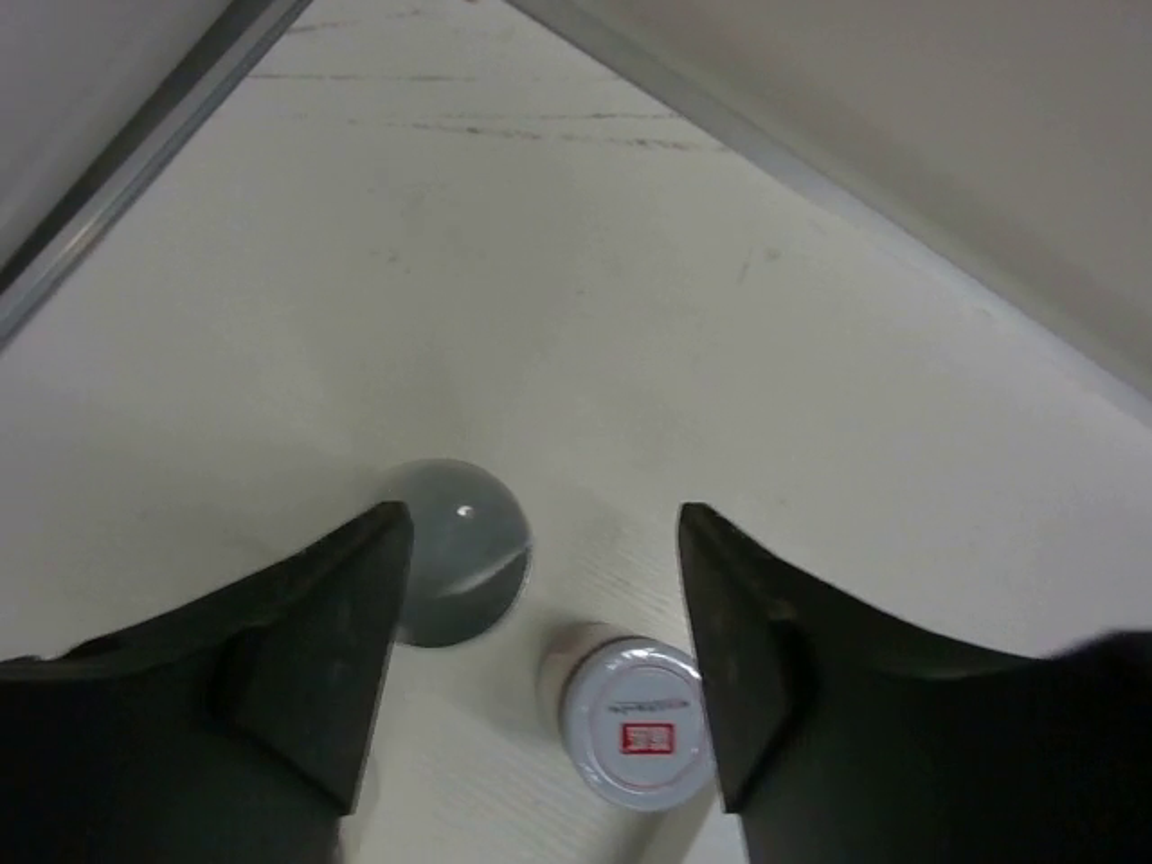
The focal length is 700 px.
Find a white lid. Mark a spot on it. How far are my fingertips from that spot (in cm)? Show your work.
Where the fingertips would meet: pixel (540, 520), depth ≈ 14.9 cm
White lid: pixel (634, 728), depth ≈ 26.0 cm
Forward = object depth - fingertip depth = 26.0 - 14.9 = 11.1 cm
Right of the fingertips ≈ 3.1 cm
Down from the fingertips ≈ 9.0 cm
Straight-line distance = √(forward² + right² + down²) = √(11.1² + 3.1² + 9.0²) = 14.6 cm
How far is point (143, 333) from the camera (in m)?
0.349
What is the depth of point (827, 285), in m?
0.414
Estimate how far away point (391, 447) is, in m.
0.358
